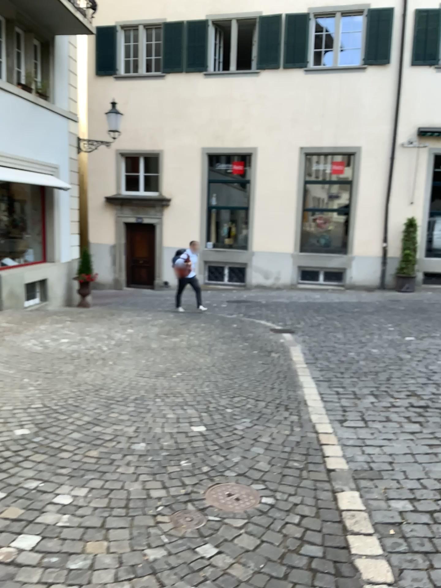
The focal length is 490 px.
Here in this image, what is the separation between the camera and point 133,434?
3.53m

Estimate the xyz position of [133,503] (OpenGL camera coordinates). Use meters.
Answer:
(-0.46, -1.10, -2.58)

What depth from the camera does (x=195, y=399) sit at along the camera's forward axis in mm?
4395

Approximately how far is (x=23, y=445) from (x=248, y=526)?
1656 mm

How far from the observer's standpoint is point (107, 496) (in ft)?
8.66

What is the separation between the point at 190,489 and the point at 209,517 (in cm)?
29

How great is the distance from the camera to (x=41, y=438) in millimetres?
3367

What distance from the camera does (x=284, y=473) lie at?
3.01m

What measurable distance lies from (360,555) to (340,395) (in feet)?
8.01

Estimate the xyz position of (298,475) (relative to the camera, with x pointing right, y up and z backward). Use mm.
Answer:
(467, -1108, -2982)

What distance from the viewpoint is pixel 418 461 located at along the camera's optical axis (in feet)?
10.4

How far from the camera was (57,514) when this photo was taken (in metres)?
2.44

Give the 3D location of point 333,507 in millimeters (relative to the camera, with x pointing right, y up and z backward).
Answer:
(593, -1143, -2617)

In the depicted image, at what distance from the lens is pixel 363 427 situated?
149 inches

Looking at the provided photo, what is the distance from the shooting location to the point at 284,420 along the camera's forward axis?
12.9ft
